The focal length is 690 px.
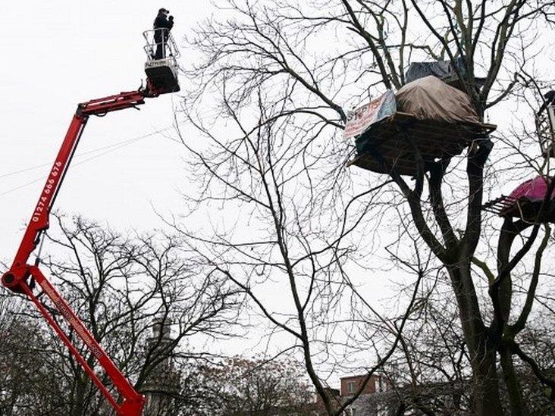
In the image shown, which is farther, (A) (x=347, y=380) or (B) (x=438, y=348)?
(B) (x=438, y=348)

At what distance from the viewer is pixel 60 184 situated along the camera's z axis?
526 inches

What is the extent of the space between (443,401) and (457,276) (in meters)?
2.72

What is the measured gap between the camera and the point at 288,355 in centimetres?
866

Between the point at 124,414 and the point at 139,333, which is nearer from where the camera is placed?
the point at 124,414

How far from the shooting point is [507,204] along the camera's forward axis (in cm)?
1093

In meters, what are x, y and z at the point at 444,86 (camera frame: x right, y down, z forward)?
(2.45, -1.78, 10.12)

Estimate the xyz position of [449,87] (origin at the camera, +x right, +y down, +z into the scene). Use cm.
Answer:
(254, -178, 1016)

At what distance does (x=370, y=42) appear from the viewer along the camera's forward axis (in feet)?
43.5

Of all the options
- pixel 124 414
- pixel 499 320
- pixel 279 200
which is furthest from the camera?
pixel 124 414

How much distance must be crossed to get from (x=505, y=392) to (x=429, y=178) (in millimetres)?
18031

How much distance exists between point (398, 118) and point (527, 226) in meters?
3.20

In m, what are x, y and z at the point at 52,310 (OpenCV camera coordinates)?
(-5.50, 2.50, 16.81)

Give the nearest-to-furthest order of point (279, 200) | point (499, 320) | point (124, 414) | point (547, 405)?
point (279, 200), point (499, 320), point (124, 414), point (547, 405)

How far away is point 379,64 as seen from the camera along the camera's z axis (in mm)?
13253

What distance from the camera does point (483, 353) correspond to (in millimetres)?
10909

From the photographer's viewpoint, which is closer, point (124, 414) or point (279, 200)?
point (279, 200)

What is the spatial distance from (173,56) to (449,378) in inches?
300

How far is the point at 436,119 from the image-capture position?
9497mm

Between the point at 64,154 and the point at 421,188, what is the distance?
23.2 ft

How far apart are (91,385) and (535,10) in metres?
18.6

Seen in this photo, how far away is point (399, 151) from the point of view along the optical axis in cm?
1040

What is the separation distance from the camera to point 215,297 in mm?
22380
